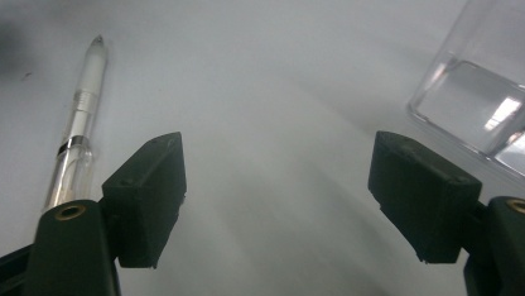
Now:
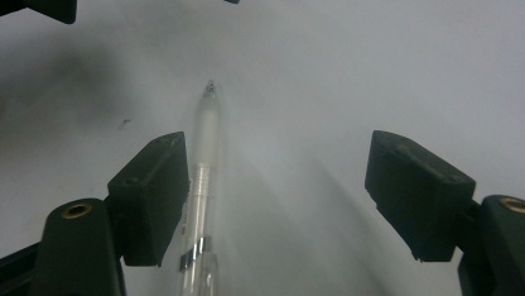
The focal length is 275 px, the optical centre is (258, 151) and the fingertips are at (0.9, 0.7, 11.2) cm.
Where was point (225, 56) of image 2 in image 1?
[116, 18]
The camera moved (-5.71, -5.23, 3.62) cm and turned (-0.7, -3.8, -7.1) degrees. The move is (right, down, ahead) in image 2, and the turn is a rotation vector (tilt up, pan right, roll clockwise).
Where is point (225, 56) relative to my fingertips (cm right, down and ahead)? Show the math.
Same point in image 1: (116, 18)
Lens distortion: small
With the camera's turn undone = (116, 18) rotated by (0.7, 3.8, 7.1) degrees = (155, 3)
Disparity in x = 155 - 225 = -70 px
Pixels from centre = 155 - 258 = -103 px
Depth = (focal length * move right - pixels from centre * move ahead) / disparity = (275 * (-5.71) - (-103) * 3.62) / (-70) = (-1570.25 - (-372.86)) / (-70) = -1197.39 / (-70) = 17.1 cm
Right of the camera = (x - centre x) * depth / focal length = (225 - 258) * 17.1 / 275 = -2.1 cm
Down from the camera = (y - centre y) * depth / focal length = (56 - 151) * 17.1 / 275 = -5.9 cm
Offset = (right, down, depth) - fingertips = (-2.1, -5.9, 17.1) - (0.9, 0.7, 11.2) = (-3.0, -6.6, 5.9) cm
Is that point where the fingertips would close? no
